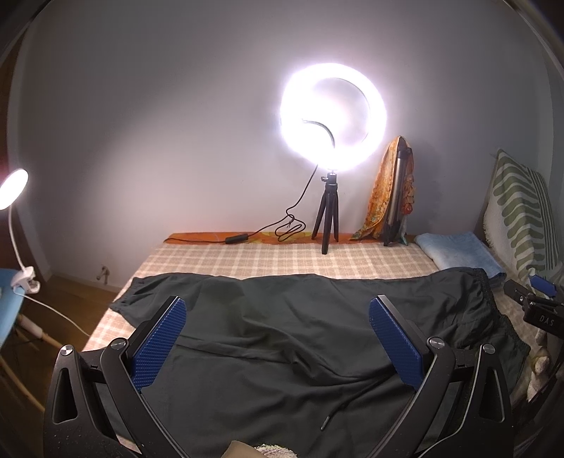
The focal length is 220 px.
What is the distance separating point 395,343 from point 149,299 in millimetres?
451

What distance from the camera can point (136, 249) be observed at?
725 millimetres

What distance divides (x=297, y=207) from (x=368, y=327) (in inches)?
15.44

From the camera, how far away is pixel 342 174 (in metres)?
0.58

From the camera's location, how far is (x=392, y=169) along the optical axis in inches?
20.47

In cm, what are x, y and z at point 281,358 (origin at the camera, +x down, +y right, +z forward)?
(18.6, 0.6, 28.4)

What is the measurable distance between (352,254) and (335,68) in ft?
1.54

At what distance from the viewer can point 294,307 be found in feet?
1.25

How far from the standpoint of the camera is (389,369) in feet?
0.79

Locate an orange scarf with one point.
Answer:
(382,191)

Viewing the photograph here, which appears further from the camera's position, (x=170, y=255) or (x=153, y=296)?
(x=170, y=255)

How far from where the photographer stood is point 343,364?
0.882 ft

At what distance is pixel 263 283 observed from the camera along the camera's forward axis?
1.384 ft

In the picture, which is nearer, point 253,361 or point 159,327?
point 159,327

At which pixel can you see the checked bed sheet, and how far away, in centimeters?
(282, 257), 54.3 centimeters

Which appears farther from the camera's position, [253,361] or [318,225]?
[318,225]

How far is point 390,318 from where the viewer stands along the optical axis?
0.08 m

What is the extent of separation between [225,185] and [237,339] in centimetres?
43.1

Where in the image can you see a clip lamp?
(14, 190)

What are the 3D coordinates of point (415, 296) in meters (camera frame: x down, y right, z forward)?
(0.138, 0.298, 0.386)

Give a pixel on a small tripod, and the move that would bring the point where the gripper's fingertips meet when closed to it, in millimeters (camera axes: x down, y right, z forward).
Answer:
(330, 218), offset (-72, 134, 412)
